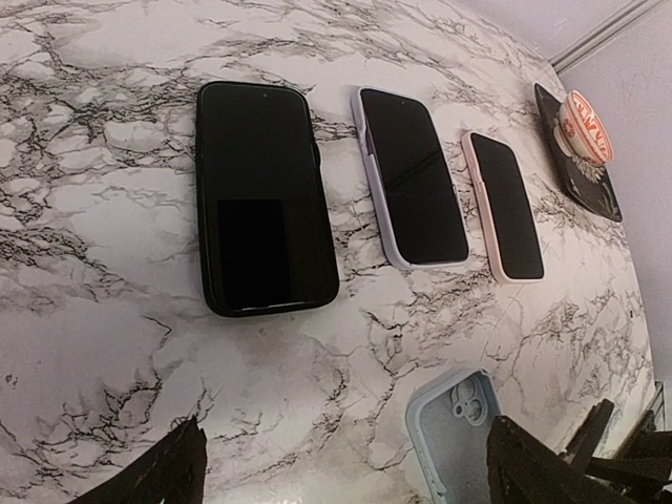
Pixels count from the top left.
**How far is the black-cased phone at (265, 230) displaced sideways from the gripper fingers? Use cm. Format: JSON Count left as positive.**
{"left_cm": 4.4}

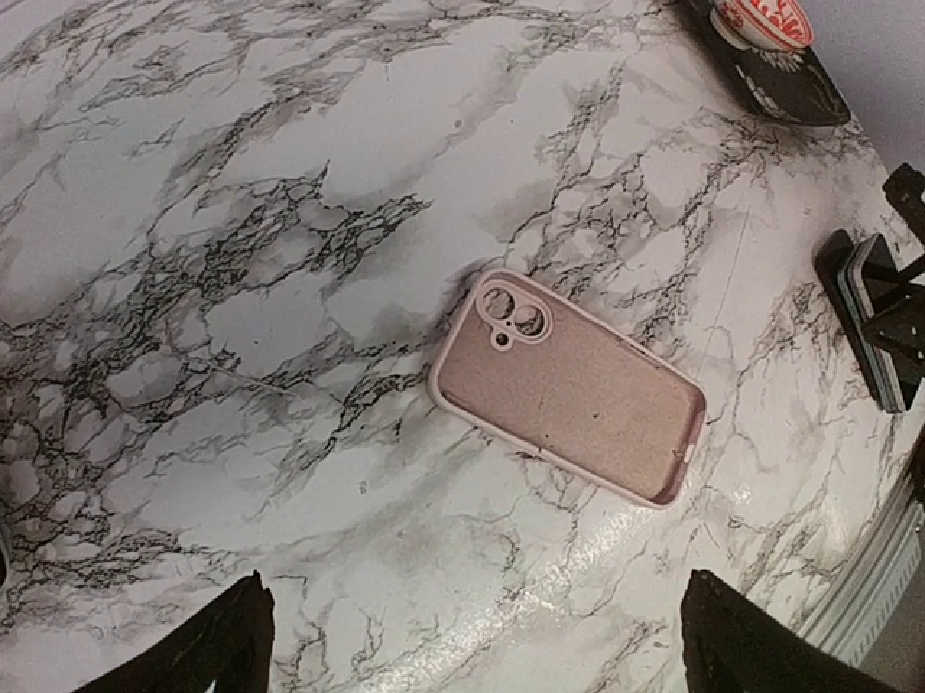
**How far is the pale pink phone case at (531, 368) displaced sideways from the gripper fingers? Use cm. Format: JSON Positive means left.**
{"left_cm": -2.8}

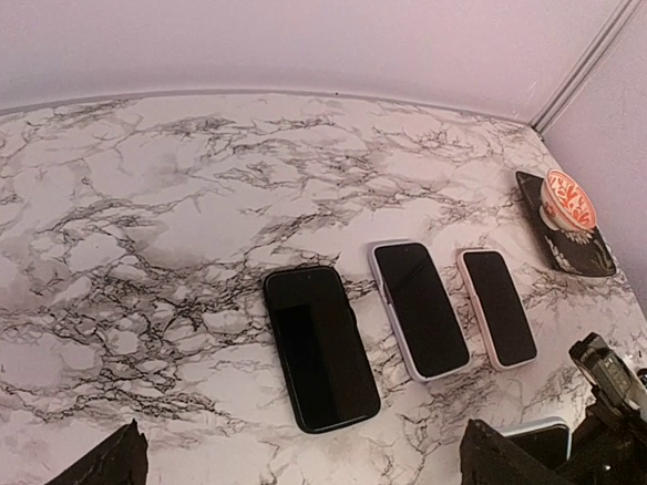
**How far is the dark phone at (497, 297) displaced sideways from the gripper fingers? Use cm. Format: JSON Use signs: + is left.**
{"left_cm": -23.2}

